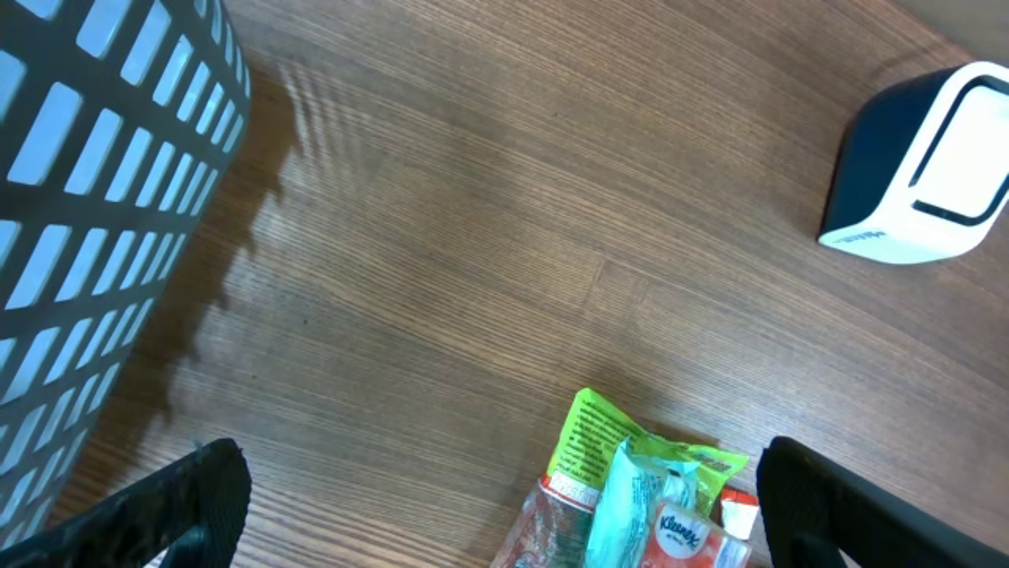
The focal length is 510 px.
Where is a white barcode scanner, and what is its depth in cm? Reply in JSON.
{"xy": [919, 190], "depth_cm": 32.7}
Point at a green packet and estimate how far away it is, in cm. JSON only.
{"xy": [601, 426], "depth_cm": 33.7}
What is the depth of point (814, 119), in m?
0.389
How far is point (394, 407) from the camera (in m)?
0.333
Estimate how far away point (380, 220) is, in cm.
32.8
